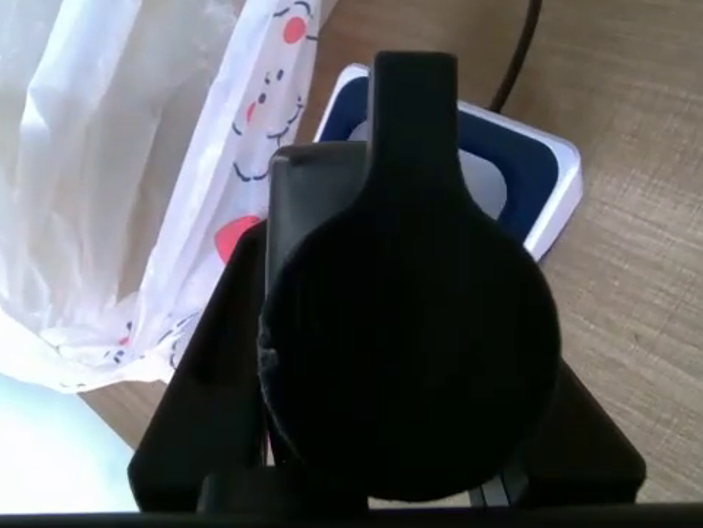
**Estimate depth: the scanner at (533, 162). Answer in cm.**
16 cm

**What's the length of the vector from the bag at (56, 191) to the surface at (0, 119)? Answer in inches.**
2 in

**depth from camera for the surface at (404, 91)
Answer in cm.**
7 cm

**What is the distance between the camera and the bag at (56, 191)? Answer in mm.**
284 mm

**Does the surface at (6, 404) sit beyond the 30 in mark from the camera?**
yes

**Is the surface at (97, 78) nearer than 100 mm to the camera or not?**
no

